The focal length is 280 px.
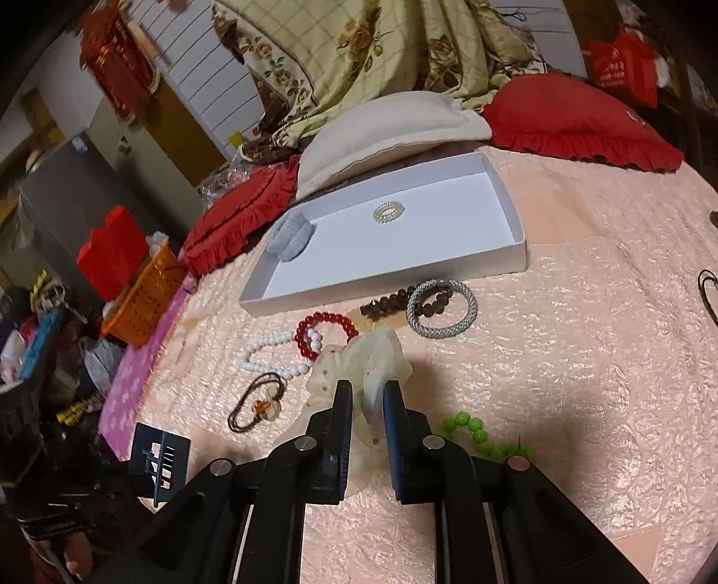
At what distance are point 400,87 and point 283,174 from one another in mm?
532

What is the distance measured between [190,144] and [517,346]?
1652 millimetres

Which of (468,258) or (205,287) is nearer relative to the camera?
(468,258)

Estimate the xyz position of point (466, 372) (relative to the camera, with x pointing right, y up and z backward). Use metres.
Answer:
(0.077, -0.038, -0.189)

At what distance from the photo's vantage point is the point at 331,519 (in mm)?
162

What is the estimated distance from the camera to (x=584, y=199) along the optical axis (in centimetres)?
21.6

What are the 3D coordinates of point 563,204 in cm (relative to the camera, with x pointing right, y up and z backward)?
(22.0, 12.5, -22.2)

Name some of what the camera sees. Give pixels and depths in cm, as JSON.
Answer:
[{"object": "cream dotted fabric scrunchie", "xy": [359, 360], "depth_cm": 13.7}]

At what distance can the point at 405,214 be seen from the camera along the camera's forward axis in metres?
0.335

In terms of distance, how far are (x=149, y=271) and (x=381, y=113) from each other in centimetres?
65.7

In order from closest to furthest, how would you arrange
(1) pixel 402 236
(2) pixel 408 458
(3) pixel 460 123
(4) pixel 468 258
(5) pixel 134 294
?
1. (2) pixel 408 458
2. (4) pixel 468 258
3. (1) pixel 402 236
4. (3) pixel 460 123
5. (5) pixel 134 294

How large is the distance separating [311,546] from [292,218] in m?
0.403

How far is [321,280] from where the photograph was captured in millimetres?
331

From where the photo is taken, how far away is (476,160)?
0.313 m

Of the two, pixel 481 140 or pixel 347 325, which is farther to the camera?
pixel 481 140

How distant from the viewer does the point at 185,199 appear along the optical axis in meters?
1.365

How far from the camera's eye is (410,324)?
22.7 cm

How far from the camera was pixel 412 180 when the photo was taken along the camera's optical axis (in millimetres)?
363
